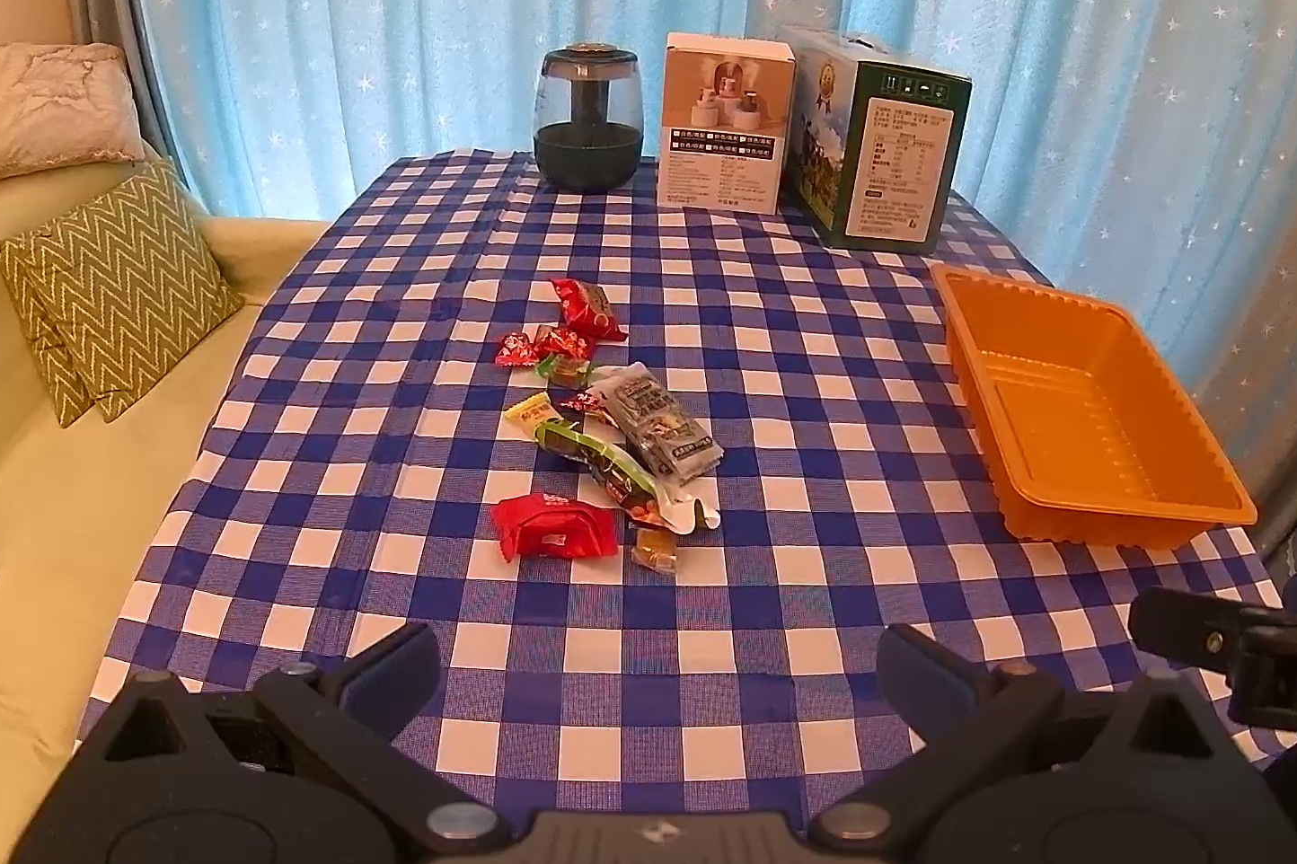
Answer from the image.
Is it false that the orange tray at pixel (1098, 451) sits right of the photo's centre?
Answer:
no
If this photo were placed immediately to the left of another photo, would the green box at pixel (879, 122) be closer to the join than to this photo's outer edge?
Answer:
yes
